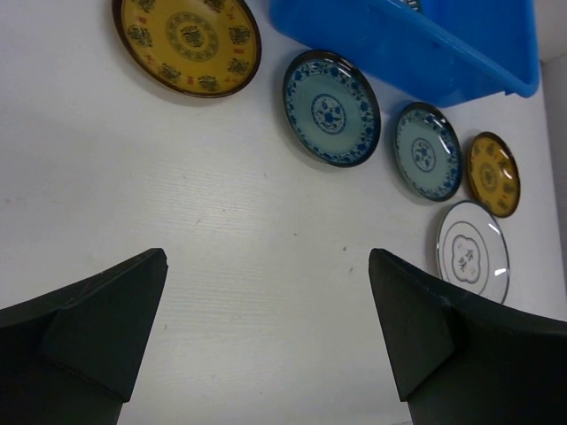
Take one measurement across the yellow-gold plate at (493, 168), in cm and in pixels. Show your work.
Actual size ≈ 14.9 cm
Opposite edges: (479, 133), (507, 216)
Apparent size = √((507 - 479)² + (216 - 133)²) = 88 px
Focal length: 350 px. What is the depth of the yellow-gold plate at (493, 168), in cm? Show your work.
Distance = focal length · actual size / apparent size = 350 · 14.9 / 88 = 59.3 cm
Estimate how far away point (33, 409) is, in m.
0.071
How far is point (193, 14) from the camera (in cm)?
36.0
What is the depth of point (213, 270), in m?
0.335
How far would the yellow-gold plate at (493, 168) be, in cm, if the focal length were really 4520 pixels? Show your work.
Distance = focal length · actual size / apparent size = 4520 · 14.9 / 88 = 765.3 cm
